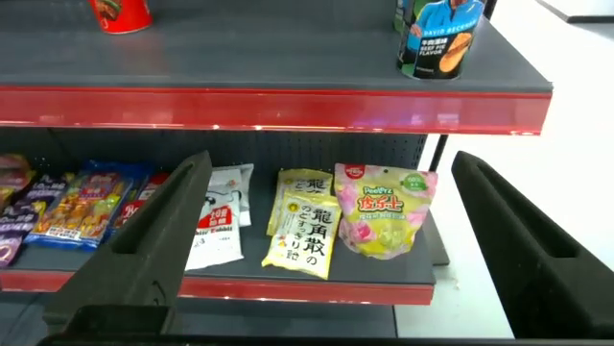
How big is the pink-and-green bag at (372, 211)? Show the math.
Actual size ≈ 15.2 cm
Edge pixels: (342, 209), (426, 217)
Size in the image = sqrt((426 - 342)^2 + (217 - 209)^2) = 84 px
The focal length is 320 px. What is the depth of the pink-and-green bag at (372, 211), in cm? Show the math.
Distance = focal length * actual size / size in the image = 320 * 15.2 / 84 = 57.9 cm
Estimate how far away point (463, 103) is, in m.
0.300
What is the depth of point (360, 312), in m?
0.986
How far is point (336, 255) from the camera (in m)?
0.651
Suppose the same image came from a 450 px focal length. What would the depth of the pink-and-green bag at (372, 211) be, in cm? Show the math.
Distance = focal length * actual size / size in the image = 450 * 15.2 / 84 = 81.4 cm
